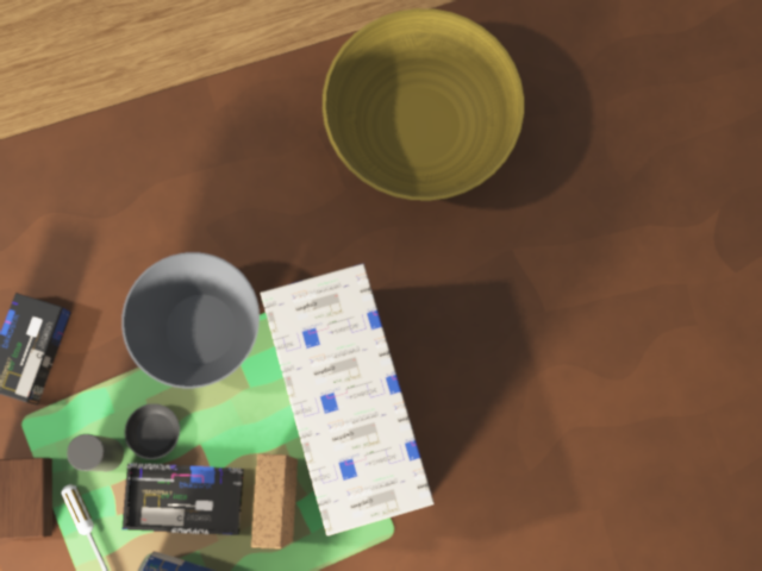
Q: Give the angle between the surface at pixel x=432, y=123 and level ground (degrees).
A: 0
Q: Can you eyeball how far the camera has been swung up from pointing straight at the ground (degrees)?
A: 10
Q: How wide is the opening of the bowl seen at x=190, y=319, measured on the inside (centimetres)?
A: 11.7
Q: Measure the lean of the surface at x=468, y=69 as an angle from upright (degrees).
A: 41
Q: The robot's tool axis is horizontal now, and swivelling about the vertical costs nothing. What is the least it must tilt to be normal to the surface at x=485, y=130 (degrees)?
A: 46
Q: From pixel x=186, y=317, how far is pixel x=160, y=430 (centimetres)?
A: 10.6
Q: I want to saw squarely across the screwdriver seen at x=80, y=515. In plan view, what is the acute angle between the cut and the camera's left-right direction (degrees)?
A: 27
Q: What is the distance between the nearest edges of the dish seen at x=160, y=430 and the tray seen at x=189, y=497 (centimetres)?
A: 0.5
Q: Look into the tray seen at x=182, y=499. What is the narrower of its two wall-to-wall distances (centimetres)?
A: 5.3
